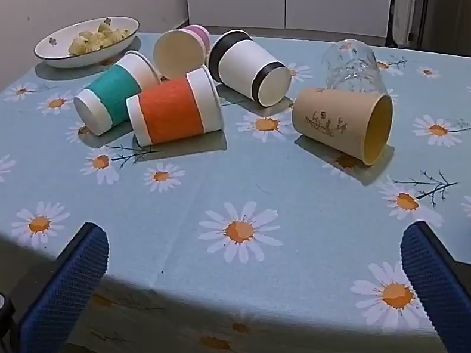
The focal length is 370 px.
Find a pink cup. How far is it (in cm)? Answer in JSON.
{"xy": [182, 50], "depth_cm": 48.9}
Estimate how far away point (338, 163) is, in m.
0.35
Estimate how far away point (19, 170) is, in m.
0.35
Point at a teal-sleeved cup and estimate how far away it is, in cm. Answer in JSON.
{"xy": [114, 95], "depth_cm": 38.9}
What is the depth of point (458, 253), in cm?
25.1
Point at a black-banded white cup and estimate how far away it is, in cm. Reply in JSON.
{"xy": [251, 68], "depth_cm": 42.6}
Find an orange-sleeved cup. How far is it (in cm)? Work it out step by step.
Pixel: (174, 112)
Endpoints: (131, 121), (217, 96)
Size in the image = √((217 - 131)² + (121 - 96)²) = 90 px
Physical size ≈ 9.1 cm
Distance = focal length × physical size / size in the image = 370 × 9.1 / 90 = 37.4 cm
